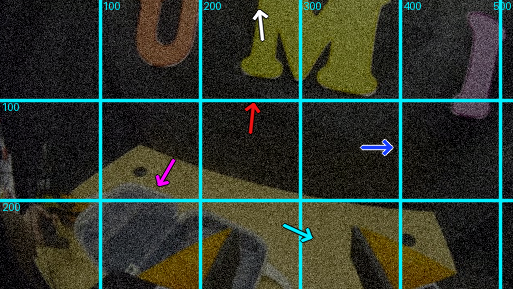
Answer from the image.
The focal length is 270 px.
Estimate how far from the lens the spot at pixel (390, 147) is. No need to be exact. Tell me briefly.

634 mm or so.

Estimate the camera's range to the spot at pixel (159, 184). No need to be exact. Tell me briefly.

It's 781 mm away.

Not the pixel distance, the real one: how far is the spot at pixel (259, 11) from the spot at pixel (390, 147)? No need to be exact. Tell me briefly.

Best guess: 530 mm.

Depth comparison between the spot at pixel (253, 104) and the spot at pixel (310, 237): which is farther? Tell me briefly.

the spot at pixel (253, 104)

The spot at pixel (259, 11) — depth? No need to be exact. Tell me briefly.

Depth: 627 mm.

